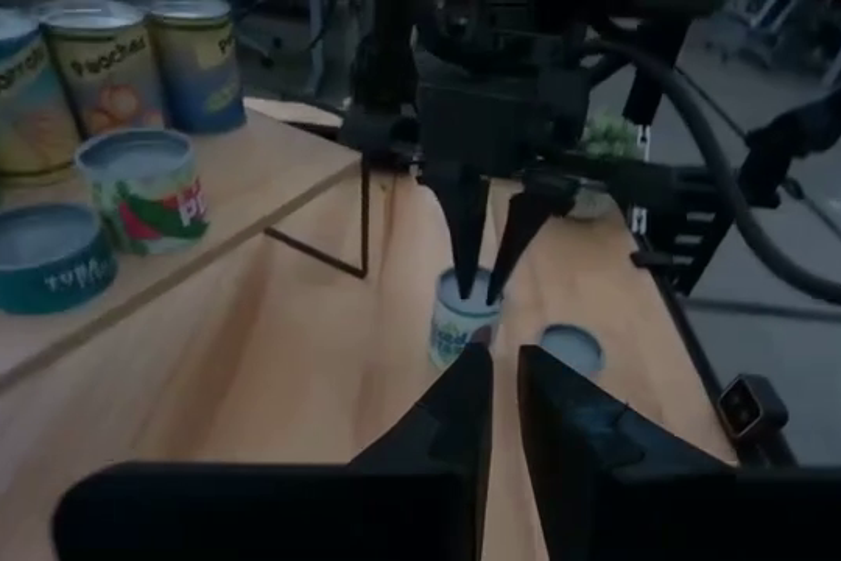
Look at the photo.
is the upright can at 464,324 on the gripper's right side
(Y/N)

N

Would the upright can at 464,324 remain out ahead of the end effector after it moves 70 centimetres forward? (Y/N)

N

